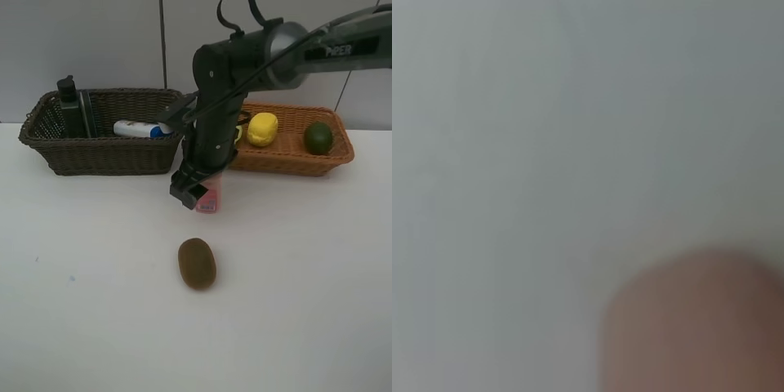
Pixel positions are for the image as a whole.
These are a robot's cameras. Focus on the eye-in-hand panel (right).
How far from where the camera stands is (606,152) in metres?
0.163

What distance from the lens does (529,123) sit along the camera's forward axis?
161 millimetres

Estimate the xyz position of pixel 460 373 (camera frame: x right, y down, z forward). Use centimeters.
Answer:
(-1.8, 2.6, 17.0)

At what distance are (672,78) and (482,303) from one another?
0.138ft

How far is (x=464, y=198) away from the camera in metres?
0.163

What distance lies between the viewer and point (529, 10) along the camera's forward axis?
0.519ft

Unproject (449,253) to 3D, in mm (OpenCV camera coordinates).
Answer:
(-19, 8, 165)

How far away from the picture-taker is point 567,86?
161 millimetres

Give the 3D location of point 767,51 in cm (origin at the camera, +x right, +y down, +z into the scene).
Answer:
(2.5, -2.0, 16.1)

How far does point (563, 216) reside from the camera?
0.541ft

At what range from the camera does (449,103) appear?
16.0 cm

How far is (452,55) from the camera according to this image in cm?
15.9

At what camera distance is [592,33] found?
0.522 ft

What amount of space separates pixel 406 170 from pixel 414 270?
15mm

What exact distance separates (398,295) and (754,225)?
0.169ft

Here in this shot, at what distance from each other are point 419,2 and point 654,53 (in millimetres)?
32
